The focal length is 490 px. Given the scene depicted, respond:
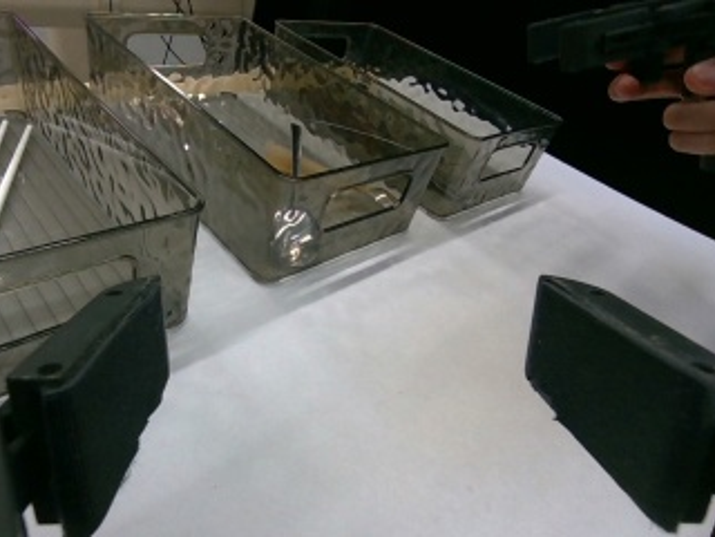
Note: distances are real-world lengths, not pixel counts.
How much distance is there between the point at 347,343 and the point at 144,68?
8.97 inches

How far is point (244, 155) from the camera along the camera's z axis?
264 mm

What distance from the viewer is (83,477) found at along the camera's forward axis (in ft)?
0.199

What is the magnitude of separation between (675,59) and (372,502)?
0.322 m

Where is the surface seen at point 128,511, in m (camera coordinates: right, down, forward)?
(-0.088, 0.093, 0.177)

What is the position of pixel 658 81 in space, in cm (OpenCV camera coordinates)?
(19.3, -12.1, 33.2)

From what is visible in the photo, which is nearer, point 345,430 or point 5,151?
point 345,430

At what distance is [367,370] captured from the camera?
0.269 metres

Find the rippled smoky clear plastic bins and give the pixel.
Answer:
[284,144]

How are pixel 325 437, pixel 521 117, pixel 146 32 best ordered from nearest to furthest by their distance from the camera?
pixel 325 437 → pixel 146 32 → pixel 521 117

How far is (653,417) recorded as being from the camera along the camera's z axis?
0.077 meters

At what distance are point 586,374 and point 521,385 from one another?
21.9cm

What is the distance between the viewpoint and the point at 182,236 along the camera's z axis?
0.210 m

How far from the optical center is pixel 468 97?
531 mm

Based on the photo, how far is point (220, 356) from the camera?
24.5 cm

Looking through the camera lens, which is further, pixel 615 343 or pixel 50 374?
pixel 615 343

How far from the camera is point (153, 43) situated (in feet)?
1.342

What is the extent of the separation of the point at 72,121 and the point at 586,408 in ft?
1.055
